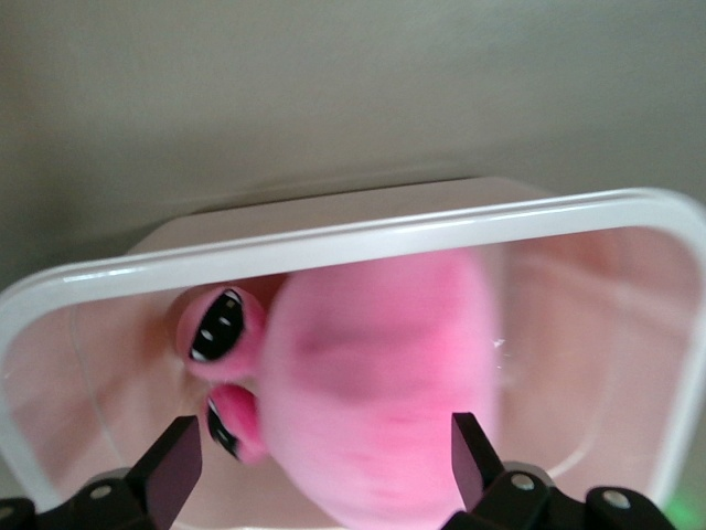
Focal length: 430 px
The depth of the small bright-pink plush toy at <386, 374> is 200 mm.
From the camera's viewpoint, the closer of point <490, 495> and point <637, 299> is point <490, 495>.
Of point <67, 69> and point <464, 253>, the shallower in depth is point <464, 253>.
Taking depth into account, point <464, 253> and the small bright-pink plush toy at <386, 374> are 70 mm apart.
Point <388, 117> sits 280 mm from the camera.
The actual distance between point <490, 495> and point <67, 69> is close to 303 mm.
